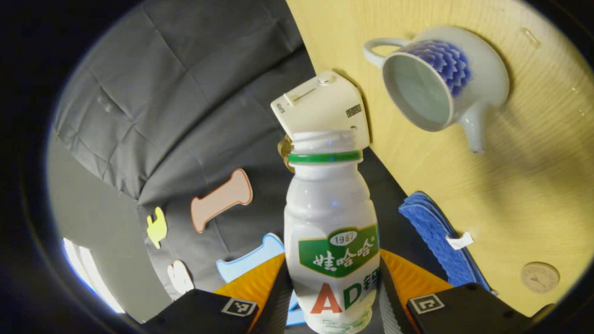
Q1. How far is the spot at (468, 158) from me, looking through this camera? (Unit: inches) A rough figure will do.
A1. 6 in

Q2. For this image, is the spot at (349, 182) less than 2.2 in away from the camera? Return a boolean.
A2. False

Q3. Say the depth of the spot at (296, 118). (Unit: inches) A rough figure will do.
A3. 13 in

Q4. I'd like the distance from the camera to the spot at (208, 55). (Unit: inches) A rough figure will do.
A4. 18 in

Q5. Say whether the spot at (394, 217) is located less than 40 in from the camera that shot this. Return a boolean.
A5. True

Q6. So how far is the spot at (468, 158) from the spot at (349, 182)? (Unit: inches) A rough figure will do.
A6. 7 in

